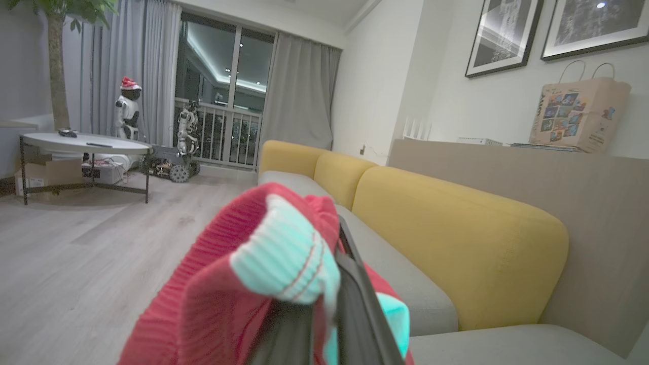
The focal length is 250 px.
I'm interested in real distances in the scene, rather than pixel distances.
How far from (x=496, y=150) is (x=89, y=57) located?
3.799 m

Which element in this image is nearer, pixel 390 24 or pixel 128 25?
pixel 390 24

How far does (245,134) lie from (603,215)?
3.594m

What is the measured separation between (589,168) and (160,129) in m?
3.720

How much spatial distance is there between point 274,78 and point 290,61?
0.314 meters

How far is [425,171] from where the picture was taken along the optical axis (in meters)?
1.443

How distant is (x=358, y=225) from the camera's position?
1284 mm

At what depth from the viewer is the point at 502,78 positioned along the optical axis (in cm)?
145.8

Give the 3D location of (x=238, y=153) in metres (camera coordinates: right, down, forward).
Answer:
(-1.233, -0.395, 3.632)

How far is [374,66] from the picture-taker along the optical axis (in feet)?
8.172

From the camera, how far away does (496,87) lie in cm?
148.6

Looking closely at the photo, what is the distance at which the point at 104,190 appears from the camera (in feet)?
6.929

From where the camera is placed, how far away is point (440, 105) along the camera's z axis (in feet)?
6.275

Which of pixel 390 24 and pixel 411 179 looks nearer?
pixel 411 179

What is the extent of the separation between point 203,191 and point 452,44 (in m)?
2.598

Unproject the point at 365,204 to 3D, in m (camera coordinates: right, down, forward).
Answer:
(0.254, 0.138, 1.539)

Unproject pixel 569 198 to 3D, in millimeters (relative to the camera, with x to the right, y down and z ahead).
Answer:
(743, 53, 744)

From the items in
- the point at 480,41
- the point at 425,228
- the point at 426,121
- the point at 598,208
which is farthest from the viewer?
the point at 426,121

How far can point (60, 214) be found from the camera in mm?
1554

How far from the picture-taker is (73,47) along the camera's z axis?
89.82 inches

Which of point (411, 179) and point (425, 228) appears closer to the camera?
point (425, 228)

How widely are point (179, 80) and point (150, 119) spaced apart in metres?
0.681

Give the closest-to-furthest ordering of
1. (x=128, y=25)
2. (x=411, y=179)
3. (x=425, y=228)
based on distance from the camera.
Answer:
(x=425, y=228) → (x=411, y=179) → (x=128, y=25)
